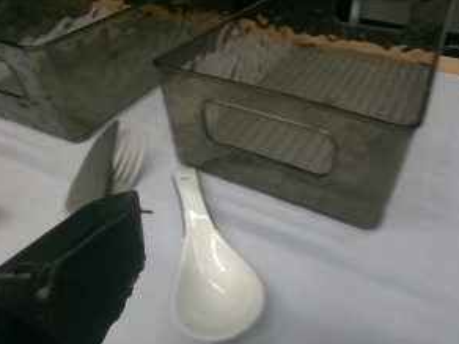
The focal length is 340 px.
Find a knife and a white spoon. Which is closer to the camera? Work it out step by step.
Knife: pixel (90, 184), depth: about 22.0 cm
White spoon: pixel (217, 296), depth: about 16.6 cm
Compare the depths: 16.6 < 22.0
Closer: white spoon
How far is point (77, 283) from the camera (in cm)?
6.1
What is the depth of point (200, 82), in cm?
19.0
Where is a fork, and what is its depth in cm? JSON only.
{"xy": [129, 151], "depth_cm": 25.6}
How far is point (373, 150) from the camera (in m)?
0.170
